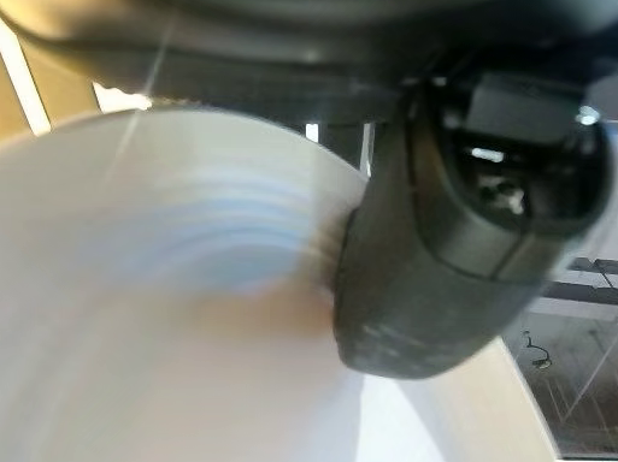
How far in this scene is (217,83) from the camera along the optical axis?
0.07 m

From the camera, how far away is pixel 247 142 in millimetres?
78

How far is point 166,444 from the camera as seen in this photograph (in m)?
0.10

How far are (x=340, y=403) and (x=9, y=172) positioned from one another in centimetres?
10.3

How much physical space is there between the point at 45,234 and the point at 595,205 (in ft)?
0.33

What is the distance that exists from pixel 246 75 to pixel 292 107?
0.01 meters

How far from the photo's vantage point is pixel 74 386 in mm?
96

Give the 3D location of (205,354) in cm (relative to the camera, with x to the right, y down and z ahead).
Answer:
(-3.0, 3.6, 10.8)

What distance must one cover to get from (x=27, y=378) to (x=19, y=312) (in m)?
0.02

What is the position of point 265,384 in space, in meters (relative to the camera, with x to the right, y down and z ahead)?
(-0.013, 0.046, 0.111)

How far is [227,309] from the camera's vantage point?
10.8 centimetres

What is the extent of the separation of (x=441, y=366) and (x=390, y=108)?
5.3cm

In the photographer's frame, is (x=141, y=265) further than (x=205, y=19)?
Yes

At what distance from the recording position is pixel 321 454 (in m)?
0.11

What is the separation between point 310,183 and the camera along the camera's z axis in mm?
83

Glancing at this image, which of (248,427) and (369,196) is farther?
(248,427)

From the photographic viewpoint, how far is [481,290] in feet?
0.18

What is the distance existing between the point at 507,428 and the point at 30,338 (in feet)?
0.41

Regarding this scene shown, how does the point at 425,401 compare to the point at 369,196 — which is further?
the point at 425,401

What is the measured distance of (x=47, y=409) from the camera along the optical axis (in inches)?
3.67

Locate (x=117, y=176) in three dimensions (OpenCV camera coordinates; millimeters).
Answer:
(-41, -12, 79)
